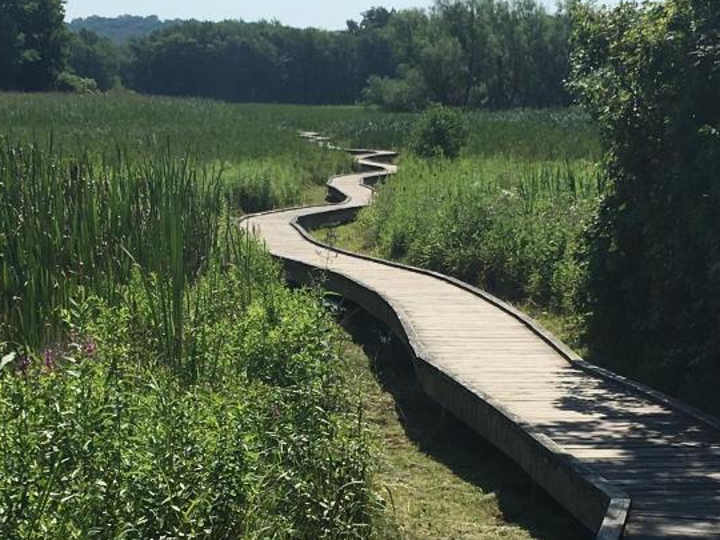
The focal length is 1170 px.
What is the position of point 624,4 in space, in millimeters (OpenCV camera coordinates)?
(2237, -2245, 9951)

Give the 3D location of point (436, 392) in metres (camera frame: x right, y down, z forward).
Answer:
(0.57, 0.91, 8.69)

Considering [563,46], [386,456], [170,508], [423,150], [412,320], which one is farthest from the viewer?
[563,46]

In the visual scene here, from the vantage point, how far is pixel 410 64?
72761mm

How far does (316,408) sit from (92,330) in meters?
1.19

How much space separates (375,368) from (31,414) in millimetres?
7039

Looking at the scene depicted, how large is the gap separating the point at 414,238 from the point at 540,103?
185 ft

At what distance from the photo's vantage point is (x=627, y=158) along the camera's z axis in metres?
9.49

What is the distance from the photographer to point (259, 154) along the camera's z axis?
991 inches

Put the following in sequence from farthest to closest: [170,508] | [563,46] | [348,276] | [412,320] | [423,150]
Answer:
[563,46], [423,150], [348,276], [412,320], [170,508]

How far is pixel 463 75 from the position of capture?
67.4m

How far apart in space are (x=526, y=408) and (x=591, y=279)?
113 inches

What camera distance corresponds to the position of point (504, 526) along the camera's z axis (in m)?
6.84

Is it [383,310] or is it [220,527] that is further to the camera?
[383,310]

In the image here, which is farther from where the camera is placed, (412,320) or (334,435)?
(412,320)

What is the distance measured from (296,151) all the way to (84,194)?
1920 centimetres

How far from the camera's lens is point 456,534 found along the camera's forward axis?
21.6ft

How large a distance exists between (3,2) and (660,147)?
62.6m

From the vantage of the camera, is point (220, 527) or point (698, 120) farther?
point (698, 120)

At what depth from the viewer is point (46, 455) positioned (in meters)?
3.97

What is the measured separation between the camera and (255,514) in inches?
190

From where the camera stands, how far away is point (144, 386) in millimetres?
5765

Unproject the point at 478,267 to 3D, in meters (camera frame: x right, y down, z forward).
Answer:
(1.43, -0.03, 14.23)
